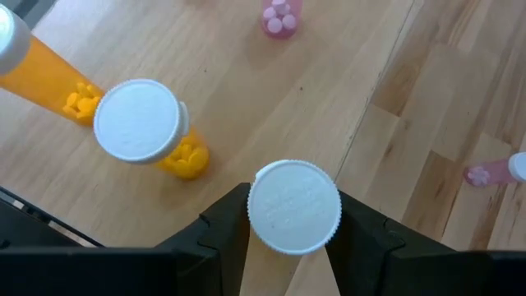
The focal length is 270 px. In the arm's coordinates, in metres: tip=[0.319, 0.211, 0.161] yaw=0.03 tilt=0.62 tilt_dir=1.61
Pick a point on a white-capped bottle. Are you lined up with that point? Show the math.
White-capped bottle: at (293, 205)
Spot straight below the gripper: (289, 196)
Gap right in the image ≈ -0.002 m
Gap up in the image ≈ -0.006 m
Image right, in the arm's axes = (cos(yaw), sin(yaw)) = (cos(0.03), sin(0.03)) = (1.000, 0.030)
Image up, in the arm's axes = (-sin(yaw), cos(yaw)) = (-0.030, 1.000)
Move = gap right · image right + gap up · image up = -0.002 · (1.000, 0.030) + (-0.006) · (-0.030, 1.000) = (-0.002, -0.006) m
Goal = tip + move = (0.319, 0.211) + (-0.002, -0.006) = (0.317, 0.205) m
Distance to move = √((-0.002)² + (-0.006)²) = 0.006 m
Lined up (within 0.02 m)? 0.006 < 0.02, so yes
